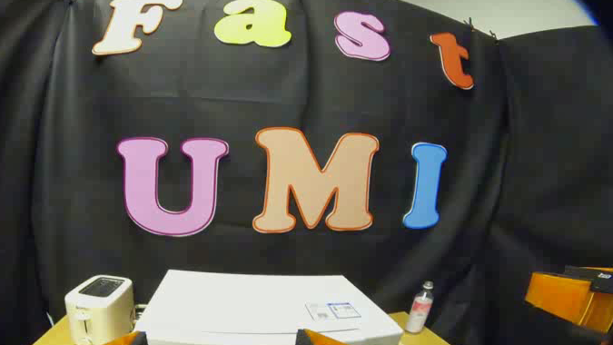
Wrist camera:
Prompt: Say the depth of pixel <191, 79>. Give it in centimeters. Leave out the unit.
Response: 74.4

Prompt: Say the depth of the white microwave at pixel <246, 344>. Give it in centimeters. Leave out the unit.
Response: 29.0

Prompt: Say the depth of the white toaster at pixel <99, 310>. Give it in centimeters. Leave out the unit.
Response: 40.7

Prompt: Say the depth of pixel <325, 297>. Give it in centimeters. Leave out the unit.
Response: 46.0

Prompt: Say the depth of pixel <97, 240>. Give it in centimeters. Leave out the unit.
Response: 61.6

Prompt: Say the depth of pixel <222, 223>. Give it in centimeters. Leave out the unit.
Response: 72.0

